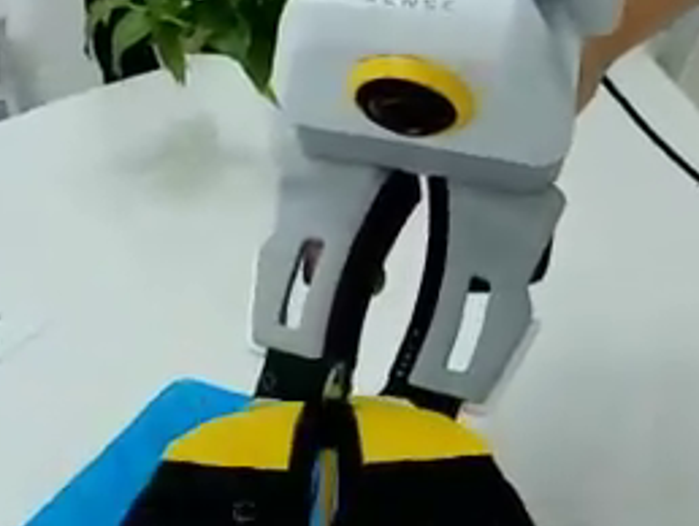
please estimate depth for pixel <234, 500>
Answer in a sentence. Answer: Relative to the camera, pixel <234, 500> sits at a depth of 7.7 cm.
depth of pixel <497, 386>
Tell me briefly. Answer: The photo places pixel <497, 386> at a depth of 14.7 cm.
How far does the camera sit from the container at <85, 516>? Answer in a sentence. Answer: The distance from the camera to the container at <85, 516> is 19.7 cm.
Please tell me the depth of pixel <188, 248> as seen from the camera. Tell me briefly. Answer: Looking through the camera, pixel <188, 248> is about 47.9 cm away.
Depth reading at pixel <101, 153>? Tell me briefly. Answer: Pixel <101, 153> lies at roughly 71.4 cm from the camera.
Give me the range from the camera to pixel <36, 505>. Tell me briefly. Answer: The camera's distance to pixel <36, 505> comes out to 23.6 cm.
I'd like the distance from the camera to pixel <594, 210>. Tell me briefly. Answer: Pixel <594, 210> appears at a camera distance of 51.2 cm.
